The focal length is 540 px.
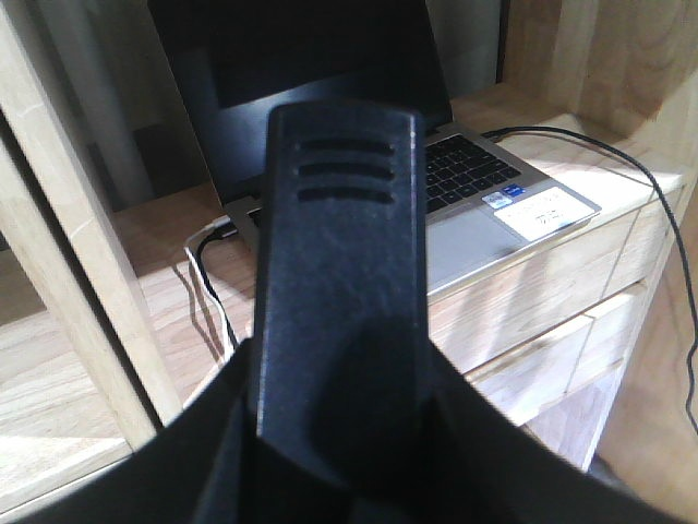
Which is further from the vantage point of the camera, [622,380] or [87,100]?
[622,380]

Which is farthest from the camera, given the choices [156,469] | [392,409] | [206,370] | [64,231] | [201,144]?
[201,144]

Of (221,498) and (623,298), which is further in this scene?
(623,298)

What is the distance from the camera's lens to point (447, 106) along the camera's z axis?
678 mm

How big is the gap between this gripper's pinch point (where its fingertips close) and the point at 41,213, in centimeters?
22.2

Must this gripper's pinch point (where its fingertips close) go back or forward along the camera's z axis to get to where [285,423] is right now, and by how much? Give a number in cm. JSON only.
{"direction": "back", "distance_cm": 2.4}

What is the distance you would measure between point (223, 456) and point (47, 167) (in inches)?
9.27

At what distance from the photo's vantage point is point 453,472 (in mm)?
88

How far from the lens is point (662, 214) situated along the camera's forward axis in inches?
23.54

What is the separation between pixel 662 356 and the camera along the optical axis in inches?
29.98

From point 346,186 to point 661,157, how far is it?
0.62 m

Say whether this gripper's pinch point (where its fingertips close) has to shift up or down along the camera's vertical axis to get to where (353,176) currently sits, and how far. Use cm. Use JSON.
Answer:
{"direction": "up", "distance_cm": 4.2}

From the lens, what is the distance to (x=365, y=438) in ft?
0.31

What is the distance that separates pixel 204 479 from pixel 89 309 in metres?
0.28

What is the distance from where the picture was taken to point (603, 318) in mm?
655

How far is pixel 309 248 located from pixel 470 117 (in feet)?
2.16

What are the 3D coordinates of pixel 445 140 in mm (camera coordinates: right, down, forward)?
(133, -117, 648)

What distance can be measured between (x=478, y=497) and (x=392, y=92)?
1.990ft

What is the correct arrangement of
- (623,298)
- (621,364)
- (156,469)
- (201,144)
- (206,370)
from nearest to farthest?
(156,469) < (206,370) < (201,144) < (623,298) < (621,364)

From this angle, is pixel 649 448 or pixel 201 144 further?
pixel 649 448

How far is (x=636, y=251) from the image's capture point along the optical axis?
61.4 centimetres

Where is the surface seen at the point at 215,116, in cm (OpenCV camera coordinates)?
(-12.4, -12.6, 56.2)

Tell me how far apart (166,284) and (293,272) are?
440 mm

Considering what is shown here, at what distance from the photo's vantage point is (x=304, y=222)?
4.10 inches

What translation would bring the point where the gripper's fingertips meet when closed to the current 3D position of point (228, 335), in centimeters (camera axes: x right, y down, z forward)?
(-8.5, 4.8, 30.7)

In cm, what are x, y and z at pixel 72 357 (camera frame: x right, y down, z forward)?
(-21.6, 9.9, 44.6)

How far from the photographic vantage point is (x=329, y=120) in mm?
103
